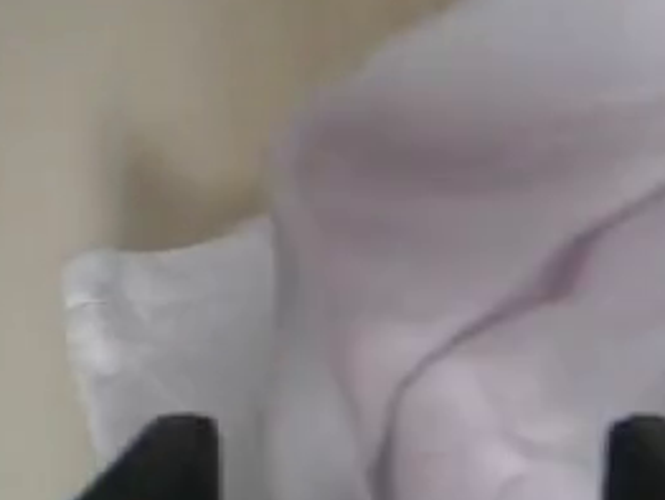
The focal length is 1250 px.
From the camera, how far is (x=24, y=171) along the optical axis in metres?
0.276

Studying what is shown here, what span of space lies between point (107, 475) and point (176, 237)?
0.513 ft

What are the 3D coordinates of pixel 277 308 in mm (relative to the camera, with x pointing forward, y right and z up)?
(247, -11, -11)

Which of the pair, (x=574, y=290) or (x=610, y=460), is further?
(x=574, y=290)

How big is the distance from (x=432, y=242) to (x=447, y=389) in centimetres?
3.1

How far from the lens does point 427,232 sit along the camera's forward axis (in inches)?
9.81

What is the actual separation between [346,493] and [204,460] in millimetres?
120

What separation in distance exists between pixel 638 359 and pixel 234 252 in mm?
83

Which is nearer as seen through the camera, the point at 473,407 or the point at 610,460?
the point at 610,460

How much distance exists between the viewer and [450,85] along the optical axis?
262mm

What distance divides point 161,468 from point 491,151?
0.162m

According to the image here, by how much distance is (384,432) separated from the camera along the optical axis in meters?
0.231

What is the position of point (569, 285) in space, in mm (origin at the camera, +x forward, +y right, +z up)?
(239, 46, -7)

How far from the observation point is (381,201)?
25.4 cm

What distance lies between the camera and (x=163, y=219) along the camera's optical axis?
0.261 metres

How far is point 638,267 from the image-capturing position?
0.765ft

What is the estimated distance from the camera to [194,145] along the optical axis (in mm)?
268

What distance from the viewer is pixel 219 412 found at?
0.792 ft

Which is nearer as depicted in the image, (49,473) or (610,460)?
(610,460)

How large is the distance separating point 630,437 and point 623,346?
119 mm

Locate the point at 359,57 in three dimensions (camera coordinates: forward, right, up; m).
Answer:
(0.268, 0.006, 0.042)
